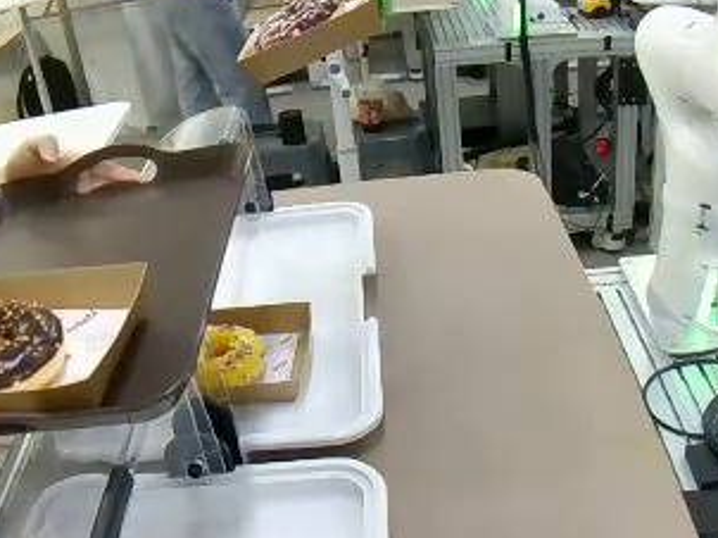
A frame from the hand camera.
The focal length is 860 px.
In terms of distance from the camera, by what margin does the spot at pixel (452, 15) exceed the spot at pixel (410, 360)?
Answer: 2.056 m.
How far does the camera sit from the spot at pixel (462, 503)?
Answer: 0.676 m.
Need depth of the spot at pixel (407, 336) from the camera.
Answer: 0.885 m.
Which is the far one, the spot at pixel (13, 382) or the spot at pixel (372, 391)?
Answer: The spot at pixel (372, 391).
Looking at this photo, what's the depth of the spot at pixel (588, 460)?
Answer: 0.703 m.
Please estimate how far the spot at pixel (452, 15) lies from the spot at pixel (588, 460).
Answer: 2.438 m.
